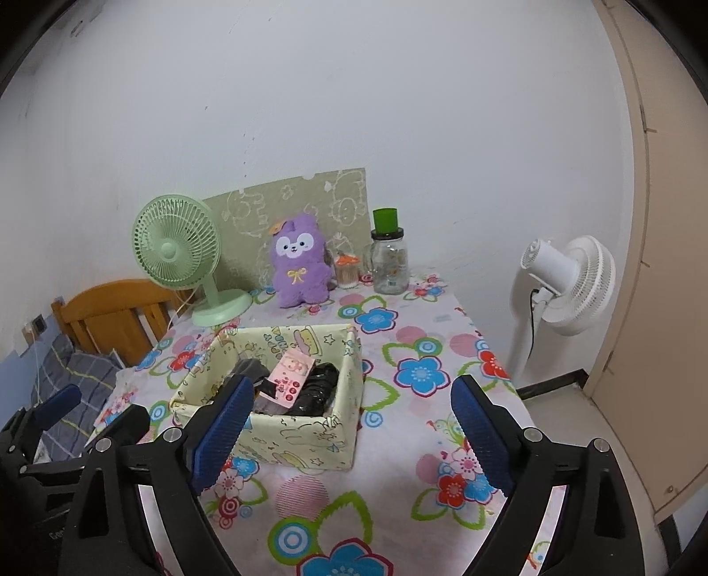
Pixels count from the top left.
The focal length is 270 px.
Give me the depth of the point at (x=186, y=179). 60.2 cm.
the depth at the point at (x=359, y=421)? 32.4 cm.
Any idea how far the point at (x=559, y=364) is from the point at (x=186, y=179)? 162.3 cm.
